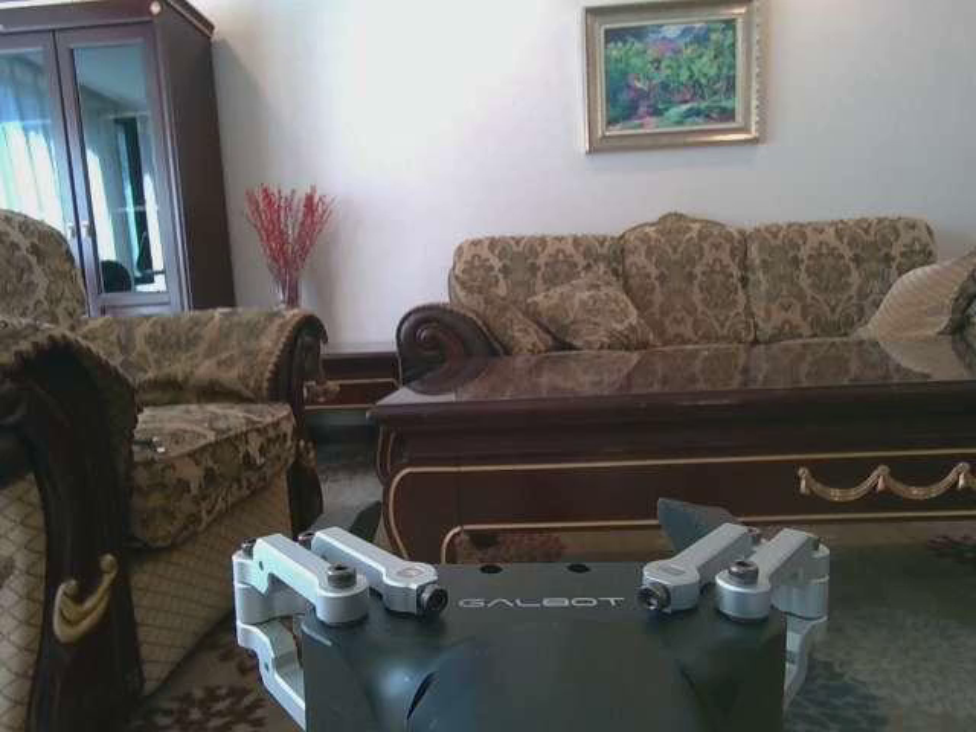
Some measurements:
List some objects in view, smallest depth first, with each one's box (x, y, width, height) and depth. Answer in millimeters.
- dark wood coffee table: [371, 337, 605, 224]; 845 mm
- brown floral armchair: [0, 212, 325, 520]; 944 mm
- floral cushion: [131, 403, 163, 144]; 1014 mm
- patterned carpet: [130, 467, 846, 265]; 1056 mm
- floral cushion: [0, 210, 85, 118]; 1506 mm
- floral cushion: [859, 252, 117, 88]; 2123 mm
- floral cushion: [448, 273, 110, 81]; 2156 mm
- wooden side table: [307, 342, 93, 71]; 2165 mm
- floral cushion: [525, 274, 126, 77]; 2356 mm
- floral cushion: [747, 218, 188, 125]; 2486 mm
- floral cushion: [621, 214, 132, 131]; 2564 mm
- brown floral sofa: [398, 214, 537, 166]; 2565 mm
- floral cushion: [451, 235, 171, 72]; 2608 mm
- dark wood glass cabinet: [0, 0, 235, 316]; 2626 mm
- gold framed painting: [584, 0, 177, 152]; 2767 mm
- red flower bouquet: [246, 185, 88, 123]; 2850 mm

